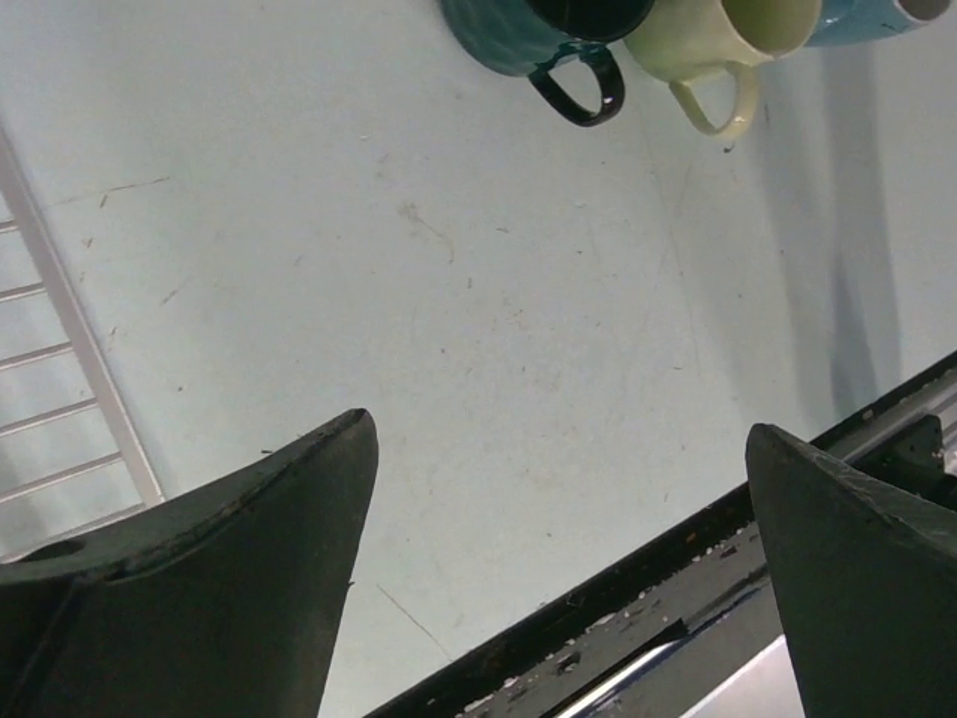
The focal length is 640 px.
The remaining forward travel before the fingers are even with the rack at (20, 299) is eleven centimetres.
The rack at (20, 299) is positioned to the gripper's left.
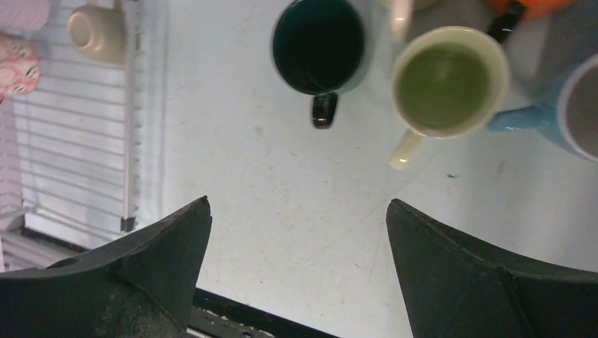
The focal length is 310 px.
The remaining forward travel before the fingers are even with the blue cup at (564, 113) is eight centimetres.
The cream cup at (447, 82) is positioned to the gripper's right.
